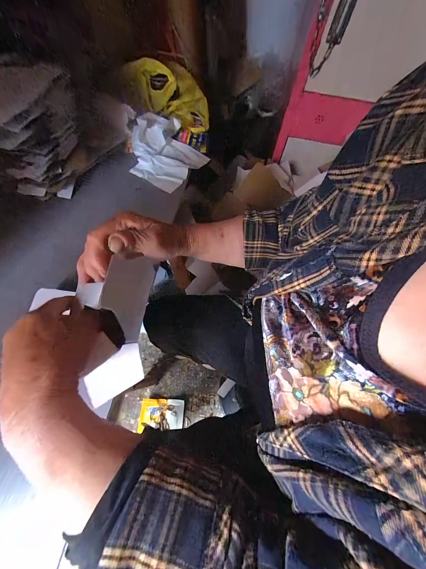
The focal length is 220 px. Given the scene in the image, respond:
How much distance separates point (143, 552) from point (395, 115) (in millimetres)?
311

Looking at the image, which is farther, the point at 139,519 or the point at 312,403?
the point at 312,403

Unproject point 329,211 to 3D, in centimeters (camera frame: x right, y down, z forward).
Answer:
(9.3, -5.8, 17.4)

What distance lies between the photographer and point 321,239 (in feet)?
0.620

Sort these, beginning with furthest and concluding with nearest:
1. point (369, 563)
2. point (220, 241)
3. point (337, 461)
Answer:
point (220, 241) → point (337, 461) → point (369, 563)

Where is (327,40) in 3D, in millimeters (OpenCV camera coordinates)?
(297, -634, 567)

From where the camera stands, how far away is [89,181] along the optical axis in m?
0.505

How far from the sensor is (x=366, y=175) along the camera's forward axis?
0.149 meters

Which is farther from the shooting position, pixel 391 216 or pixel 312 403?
pixel 312 403

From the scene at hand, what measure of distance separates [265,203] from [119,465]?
2.454 ft

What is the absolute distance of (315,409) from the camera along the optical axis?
0.160 metres

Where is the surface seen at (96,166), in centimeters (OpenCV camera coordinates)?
(-26.9, -27.2, 50.5)

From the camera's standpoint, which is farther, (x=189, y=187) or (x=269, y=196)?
(x=269, y=196)

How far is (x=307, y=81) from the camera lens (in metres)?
0.635

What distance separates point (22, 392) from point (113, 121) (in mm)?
661

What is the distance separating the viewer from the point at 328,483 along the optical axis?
0.390ft

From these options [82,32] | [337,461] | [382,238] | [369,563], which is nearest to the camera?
[369,563]

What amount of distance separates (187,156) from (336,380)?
58.8 centimetres

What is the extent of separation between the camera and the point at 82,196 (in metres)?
0.512

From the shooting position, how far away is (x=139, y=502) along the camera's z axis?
0.138 m

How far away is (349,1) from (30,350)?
93.7 centimetres

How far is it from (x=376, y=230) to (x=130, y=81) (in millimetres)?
659

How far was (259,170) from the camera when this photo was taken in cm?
70.2
